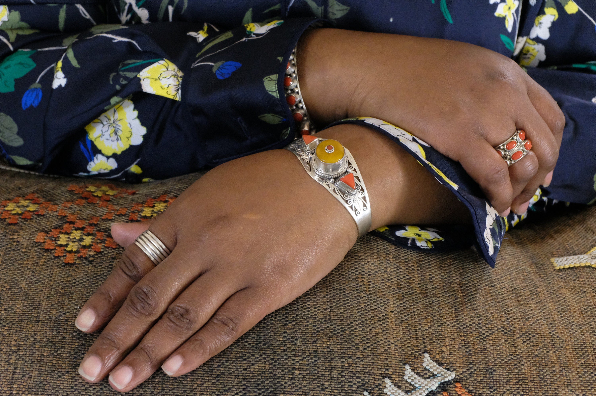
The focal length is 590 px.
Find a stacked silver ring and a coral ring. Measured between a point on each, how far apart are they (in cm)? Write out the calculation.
Stacked silver ring: pixel (152, 247), depth ≈ 32.1 cm
Coral ring: pixel (514, 147), depth ≈ 34.5 cm
Gap across the image ≈ 21.4 cm
Depth gap = 34.5 - 32.1 = 2.4 cm
Total distance = sqrt(gap across the image^2 + depth gap^2) = sqrt(21.4^2 + 2.4^2) = 21.5 cm
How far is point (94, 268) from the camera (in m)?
0.332
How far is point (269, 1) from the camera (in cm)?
41.9
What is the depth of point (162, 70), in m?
0.382
